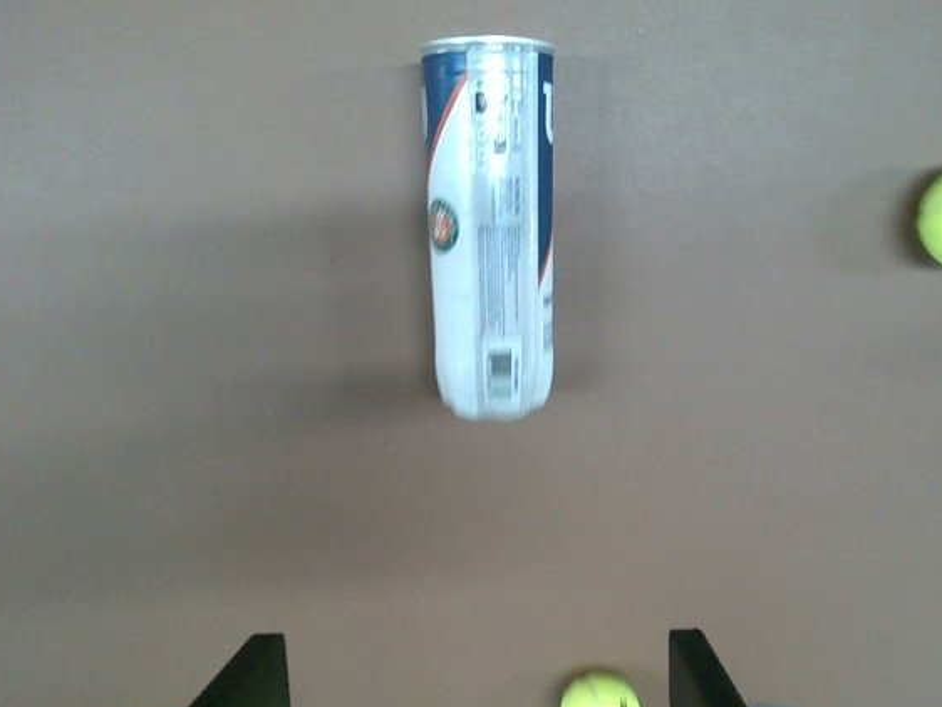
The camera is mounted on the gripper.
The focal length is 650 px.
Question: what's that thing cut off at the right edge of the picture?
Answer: it looks like a yellow-green tennis ball.

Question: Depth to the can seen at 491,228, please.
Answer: About 356mm.

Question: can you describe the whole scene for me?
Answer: a white and navy cylindrical can with a metal rim lies on a plain brown surface, with soft shadows around it. two bright yellow-green balls are partly in view, one at the right edge and one at the bottom. the dark tips of a gripper poke in from the bottom edge.

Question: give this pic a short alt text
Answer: tube-shaped can and balls on a brown surface

